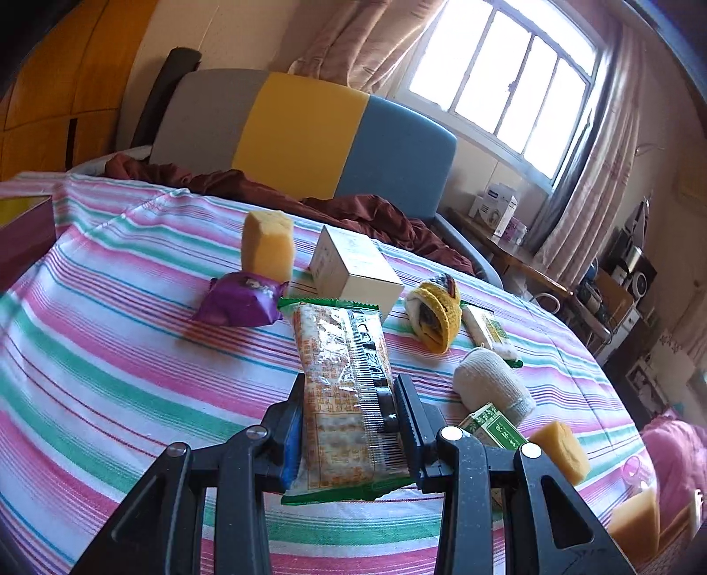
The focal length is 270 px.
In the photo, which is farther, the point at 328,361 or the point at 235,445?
the point at 328,361

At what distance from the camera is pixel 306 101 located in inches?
28.00

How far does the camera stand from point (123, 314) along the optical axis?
0.447ft

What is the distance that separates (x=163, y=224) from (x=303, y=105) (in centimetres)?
75.7

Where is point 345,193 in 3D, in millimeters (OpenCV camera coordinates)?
(-20, -390, 859)

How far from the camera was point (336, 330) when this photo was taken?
0.419 feet

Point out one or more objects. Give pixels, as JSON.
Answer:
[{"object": "bed", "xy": [111, 363]}]

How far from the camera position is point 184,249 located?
0.732 ft

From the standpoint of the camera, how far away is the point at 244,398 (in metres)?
0.137

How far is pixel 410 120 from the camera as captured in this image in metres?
0.784

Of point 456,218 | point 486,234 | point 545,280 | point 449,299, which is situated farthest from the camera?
point 456,218

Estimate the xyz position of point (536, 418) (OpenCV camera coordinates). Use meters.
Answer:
(0.184, 0.108, 0.210)

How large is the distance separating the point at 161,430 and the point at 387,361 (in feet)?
0.380

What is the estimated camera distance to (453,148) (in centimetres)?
84.9

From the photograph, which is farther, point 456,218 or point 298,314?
point 456,218

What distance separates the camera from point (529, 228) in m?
1.317

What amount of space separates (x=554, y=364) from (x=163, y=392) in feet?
1.509

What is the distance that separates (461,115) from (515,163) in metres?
0.408
